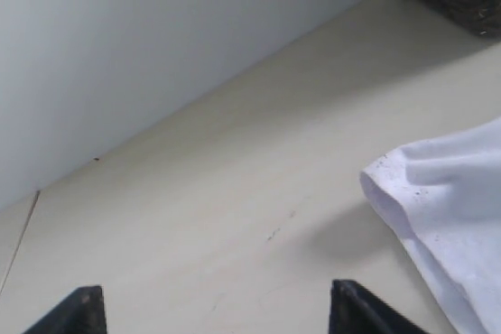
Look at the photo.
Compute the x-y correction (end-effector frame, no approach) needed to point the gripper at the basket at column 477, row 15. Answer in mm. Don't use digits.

right two hundred forty-six millimetres / up eighty-three millimetres

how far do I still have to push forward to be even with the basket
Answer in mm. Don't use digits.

three hundred forty-six millimetres

